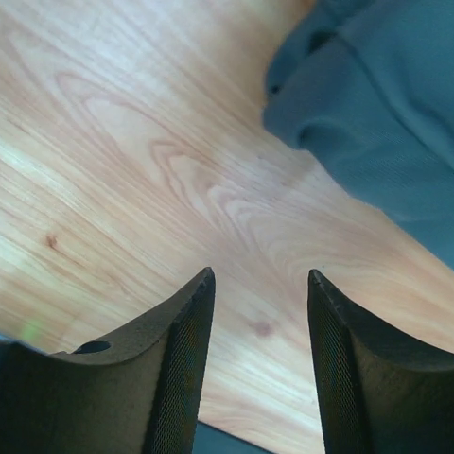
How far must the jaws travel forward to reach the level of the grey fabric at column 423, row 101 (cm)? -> about 4.7 cm
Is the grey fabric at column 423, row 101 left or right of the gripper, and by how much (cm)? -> right: 6.2 cm
